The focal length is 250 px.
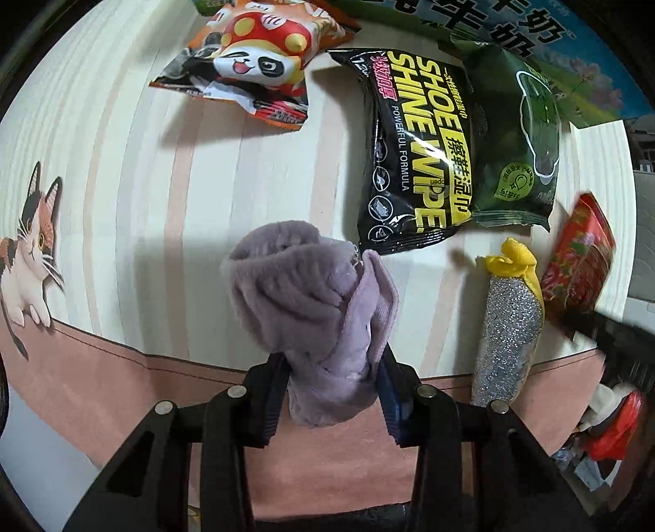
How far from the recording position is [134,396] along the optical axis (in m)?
0.16

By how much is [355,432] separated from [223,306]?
5.85 inches

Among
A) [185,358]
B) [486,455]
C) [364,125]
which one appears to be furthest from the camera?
[185,358]

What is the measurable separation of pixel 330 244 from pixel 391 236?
0.04 metres

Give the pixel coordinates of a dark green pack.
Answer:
(520, 135)

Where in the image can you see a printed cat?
(29,254)

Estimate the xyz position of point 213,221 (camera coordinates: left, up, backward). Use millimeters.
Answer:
(68, 34, -136)

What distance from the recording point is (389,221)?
114 millimetres

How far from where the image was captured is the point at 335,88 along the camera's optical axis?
0.389 feet

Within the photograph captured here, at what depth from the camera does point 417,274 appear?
0.15 m

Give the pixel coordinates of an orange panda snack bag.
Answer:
(254, 61)

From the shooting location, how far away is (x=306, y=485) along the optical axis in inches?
7.82

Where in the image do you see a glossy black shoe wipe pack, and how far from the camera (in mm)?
(414, 147), 101 mm

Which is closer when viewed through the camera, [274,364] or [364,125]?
[274,364]

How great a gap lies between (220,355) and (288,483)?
0.566 ft

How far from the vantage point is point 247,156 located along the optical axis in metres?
0.13

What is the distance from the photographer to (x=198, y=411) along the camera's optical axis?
0.213 ft

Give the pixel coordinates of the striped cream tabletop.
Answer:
[135,196]

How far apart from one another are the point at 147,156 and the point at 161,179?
0.076 ft

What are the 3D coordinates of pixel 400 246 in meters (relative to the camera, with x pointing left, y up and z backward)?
(-0.037, 0.016, -0.122)

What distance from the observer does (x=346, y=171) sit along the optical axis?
0.442ft

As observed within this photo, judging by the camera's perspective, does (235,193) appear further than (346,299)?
Yes
